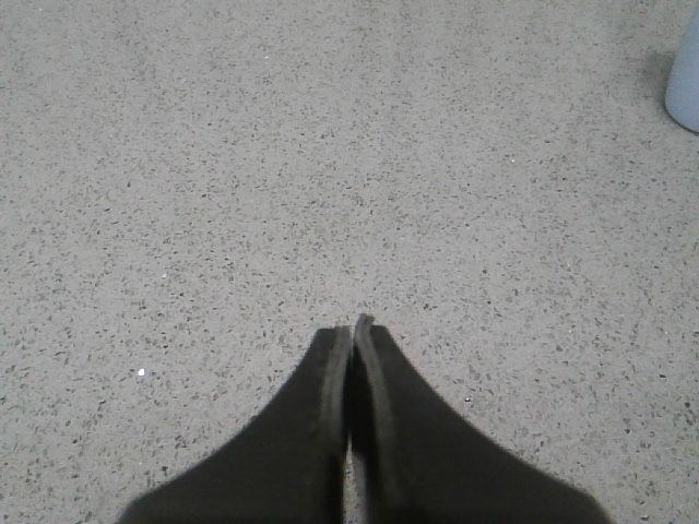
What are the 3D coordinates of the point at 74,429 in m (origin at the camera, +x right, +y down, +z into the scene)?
(-0.126, 0.087, 0.246)

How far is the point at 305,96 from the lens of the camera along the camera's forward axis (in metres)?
0.386

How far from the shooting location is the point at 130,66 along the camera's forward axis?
0.407m

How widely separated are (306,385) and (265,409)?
1.0cm

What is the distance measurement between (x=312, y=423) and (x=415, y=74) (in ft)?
1.182

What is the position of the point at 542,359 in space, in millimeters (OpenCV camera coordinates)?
(95, 60, 267)

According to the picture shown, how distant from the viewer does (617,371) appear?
263 millimetres

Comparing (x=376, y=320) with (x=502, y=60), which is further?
(x=502, y=60)

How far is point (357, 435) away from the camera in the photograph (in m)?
0.103

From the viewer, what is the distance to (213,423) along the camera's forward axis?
0.248m

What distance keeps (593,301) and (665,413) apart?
6.2cm

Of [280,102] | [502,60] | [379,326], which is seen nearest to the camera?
[379,326]

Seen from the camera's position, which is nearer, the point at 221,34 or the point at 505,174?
the point at 505,174

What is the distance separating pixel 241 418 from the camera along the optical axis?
0.249 m

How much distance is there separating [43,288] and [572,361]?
27.8 cm

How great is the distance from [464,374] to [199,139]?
0.228 metres

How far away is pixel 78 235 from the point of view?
0.312 metres

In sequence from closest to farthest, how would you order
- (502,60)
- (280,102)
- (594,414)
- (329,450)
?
1. (329,450)
2. (594,414)
3. (280,102)
4. (502,60)

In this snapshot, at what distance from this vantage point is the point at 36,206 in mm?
325

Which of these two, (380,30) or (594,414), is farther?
(380,30)

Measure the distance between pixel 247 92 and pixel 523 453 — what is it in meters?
0.293

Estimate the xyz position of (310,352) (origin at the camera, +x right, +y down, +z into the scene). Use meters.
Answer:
(-0.008, 0.023, 0.106)

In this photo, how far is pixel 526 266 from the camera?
29.9 centimetres
